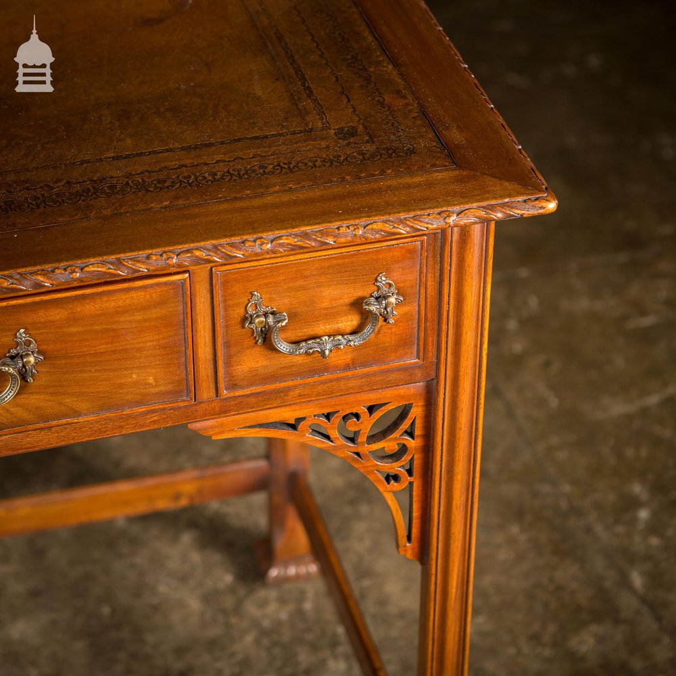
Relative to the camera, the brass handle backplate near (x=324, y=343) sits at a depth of 1.33 metres.
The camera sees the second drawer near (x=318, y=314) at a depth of 1.33 metres.
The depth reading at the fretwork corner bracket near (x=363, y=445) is 1.43 metres.
